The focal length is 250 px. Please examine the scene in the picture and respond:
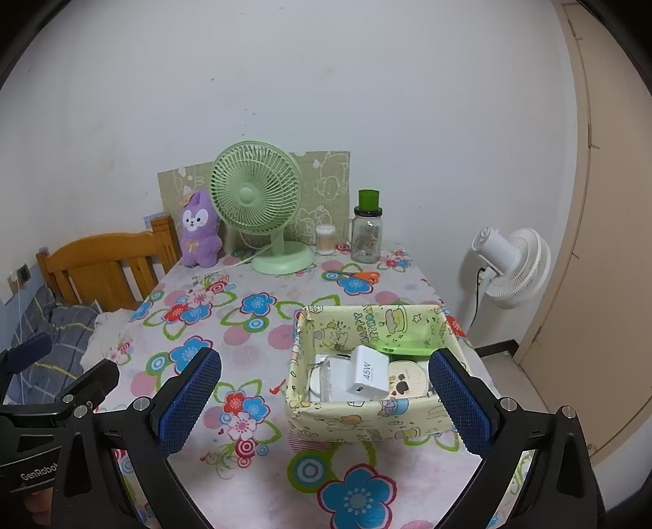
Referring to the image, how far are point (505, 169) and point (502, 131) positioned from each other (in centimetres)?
14.0

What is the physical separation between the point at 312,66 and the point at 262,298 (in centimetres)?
62.9

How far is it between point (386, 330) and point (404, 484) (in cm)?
21.4

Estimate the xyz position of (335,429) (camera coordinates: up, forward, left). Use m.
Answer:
(-0.155, 0.226, -0.011)

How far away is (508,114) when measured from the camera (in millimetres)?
556

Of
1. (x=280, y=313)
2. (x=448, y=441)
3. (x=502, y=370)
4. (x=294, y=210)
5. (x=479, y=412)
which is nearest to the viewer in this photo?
(x=479, y=412)

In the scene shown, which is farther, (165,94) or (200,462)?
(165,94)

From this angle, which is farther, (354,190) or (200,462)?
(354,190)

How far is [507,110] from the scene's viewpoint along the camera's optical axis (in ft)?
1.792

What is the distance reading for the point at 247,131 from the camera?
589 mm

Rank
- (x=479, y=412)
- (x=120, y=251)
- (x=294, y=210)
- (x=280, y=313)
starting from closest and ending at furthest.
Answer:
1. (x=479, y=412)
2. (x=280, y=313)
3. (x=294, y=210)
4. (x=120, y=251)

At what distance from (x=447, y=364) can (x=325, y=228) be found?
620 mm

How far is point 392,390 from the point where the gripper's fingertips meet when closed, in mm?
194

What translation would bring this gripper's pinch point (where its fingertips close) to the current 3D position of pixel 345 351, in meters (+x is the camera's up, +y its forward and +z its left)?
(-0.073, 0.237, -0.031)

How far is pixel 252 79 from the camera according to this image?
50.8 centimetres

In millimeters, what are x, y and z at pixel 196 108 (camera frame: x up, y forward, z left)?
(490, 529, 365)

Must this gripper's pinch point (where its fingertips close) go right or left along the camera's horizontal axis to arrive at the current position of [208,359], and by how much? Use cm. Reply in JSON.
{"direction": "left", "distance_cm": 4.9}

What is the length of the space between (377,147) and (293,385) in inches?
25.71

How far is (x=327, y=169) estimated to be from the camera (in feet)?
2.181

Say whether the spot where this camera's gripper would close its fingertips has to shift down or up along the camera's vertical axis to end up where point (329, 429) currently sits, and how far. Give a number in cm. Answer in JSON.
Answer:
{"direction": "down", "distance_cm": 12.0}

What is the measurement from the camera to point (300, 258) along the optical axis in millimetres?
648

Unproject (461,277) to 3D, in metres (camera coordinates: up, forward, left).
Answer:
(0.005, 0.877, -0.534)

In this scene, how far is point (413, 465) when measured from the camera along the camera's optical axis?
22.1 cm

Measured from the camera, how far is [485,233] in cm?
65.8

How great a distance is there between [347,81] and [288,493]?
851 mm

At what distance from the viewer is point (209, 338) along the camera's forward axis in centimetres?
41.9
